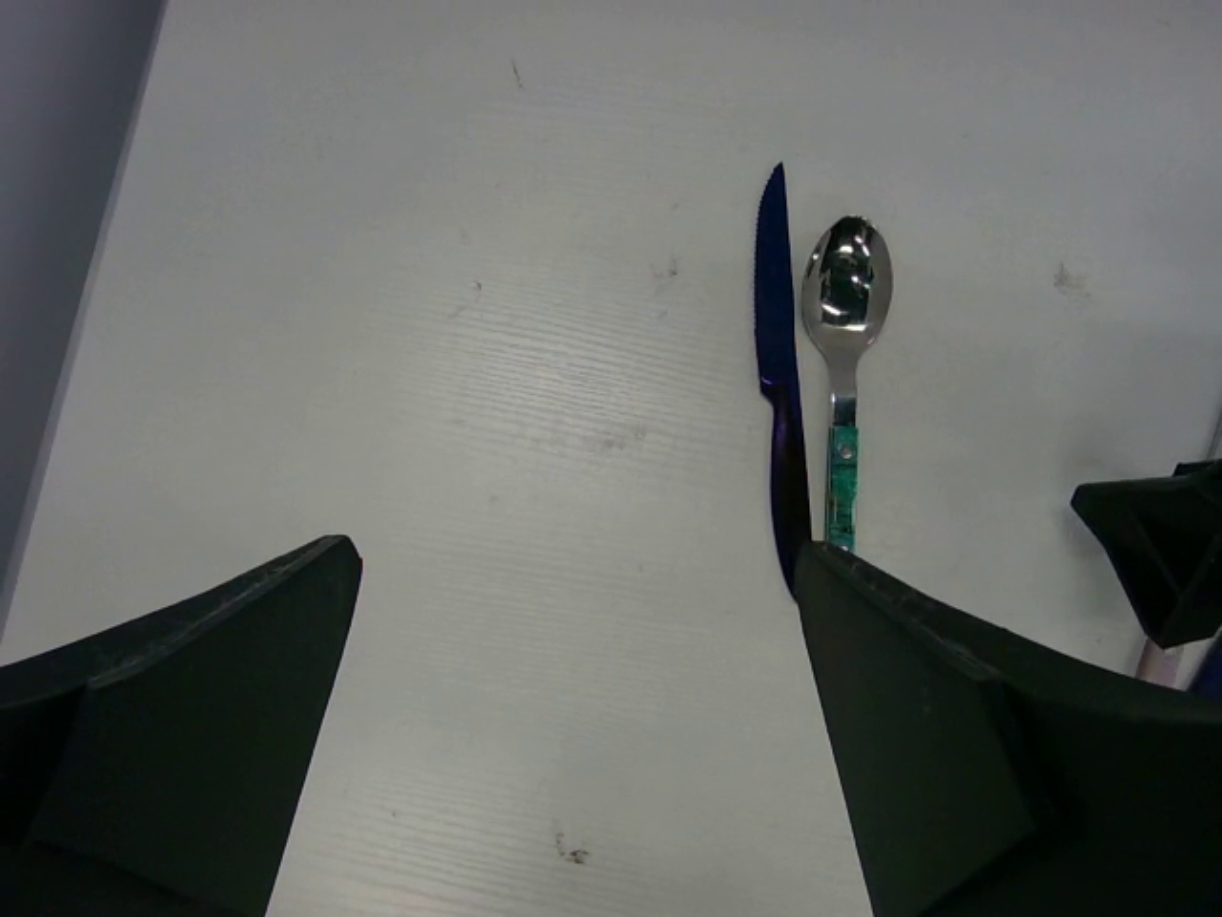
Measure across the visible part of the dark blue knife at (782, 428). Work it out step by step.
Actual size ≈ 19.8 cm
Opposite edges: (764, 187), (795, 595)
Size in the image = √((795 - 764)² + (595 - 187)²) = 409 px
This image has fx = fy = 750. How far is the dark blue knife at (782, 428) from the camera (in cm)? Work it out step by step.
Distance = focal length · actual size / size in the image = 750 · 19.8 / 409 = 36.3 cm
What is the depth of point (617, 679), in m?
0.338
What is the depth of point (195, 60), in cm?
38.7
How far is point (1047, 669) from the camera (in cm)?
8.2
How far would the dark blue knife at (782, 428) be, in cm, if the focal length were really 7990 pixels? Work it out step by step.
Distance = focal length · actual size / size in the image = 7990 · 19.8 / 409 = 386.8 cm
